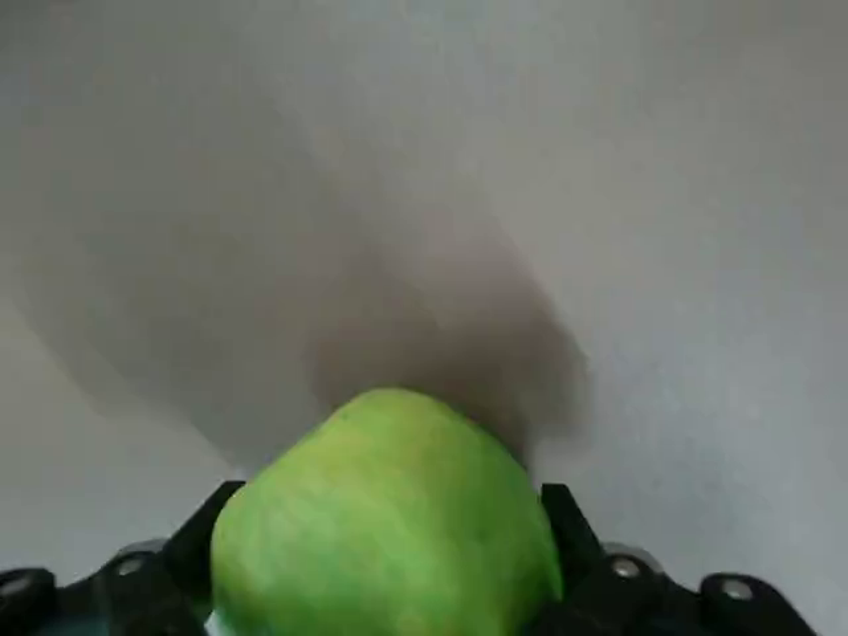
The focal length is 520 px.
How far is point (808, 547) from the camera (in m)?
0.160
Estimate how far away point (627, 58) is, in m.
0.130
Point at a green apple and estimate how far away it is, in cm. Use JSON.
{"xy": [399, 522], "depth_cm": 9.9}
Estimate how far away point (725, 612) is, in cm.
8.5
